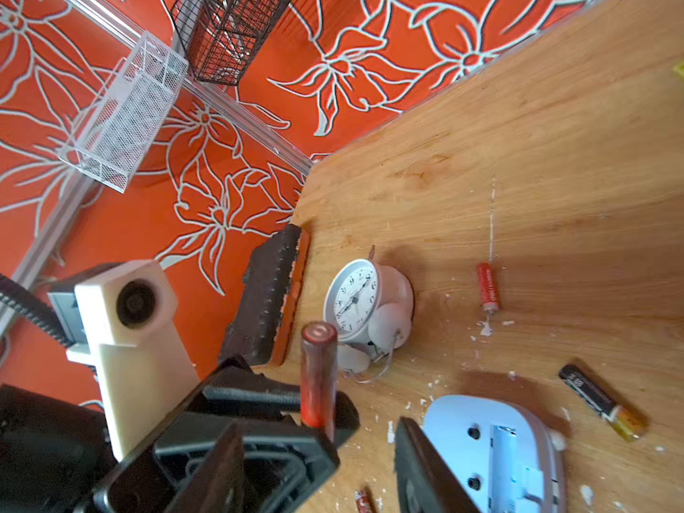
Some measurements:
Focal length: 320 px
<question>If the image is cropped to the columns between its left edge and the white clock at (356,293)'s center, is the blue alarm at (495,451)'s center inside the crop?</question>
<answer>No.</answer>
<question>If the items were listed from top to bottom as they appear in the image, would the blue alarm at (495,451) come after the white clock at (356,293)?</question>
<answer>Yes.</answer>
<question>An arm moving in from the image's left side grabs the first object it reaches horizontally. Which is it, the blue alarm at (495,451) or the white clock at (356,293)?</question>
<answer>The white clock.</answer>
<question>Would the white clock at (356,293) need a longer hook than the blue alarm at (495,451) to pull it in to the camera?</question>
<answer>Yes.</answer>
